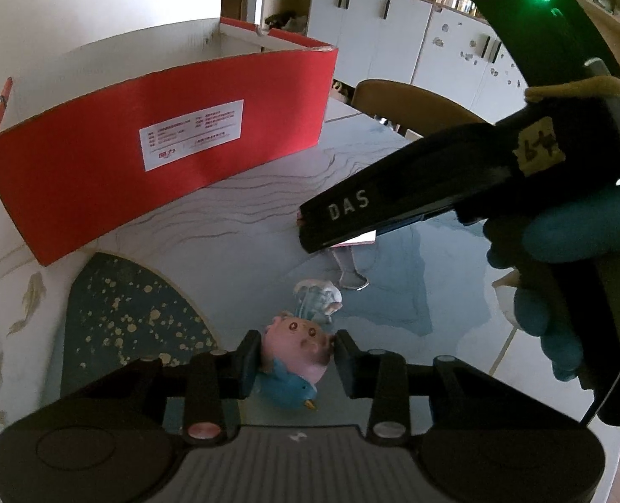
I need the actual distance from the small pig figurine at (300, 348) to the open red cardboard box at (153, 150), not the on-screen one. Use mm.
Somewhere around 160 mm.
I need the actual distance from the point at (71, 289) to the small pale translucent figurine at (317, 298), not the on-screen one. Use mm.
Somewhere around 165 mm.
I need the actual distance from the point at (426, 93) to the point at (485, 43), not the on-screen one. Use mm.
Somewhere around 1443 mm.
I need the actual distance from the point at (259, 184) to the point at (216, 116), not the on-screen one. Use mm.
Somewhere around 74 mm.
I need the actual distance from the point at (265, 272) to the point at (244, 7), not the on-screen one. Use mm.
Somewhere around 3157 mm.
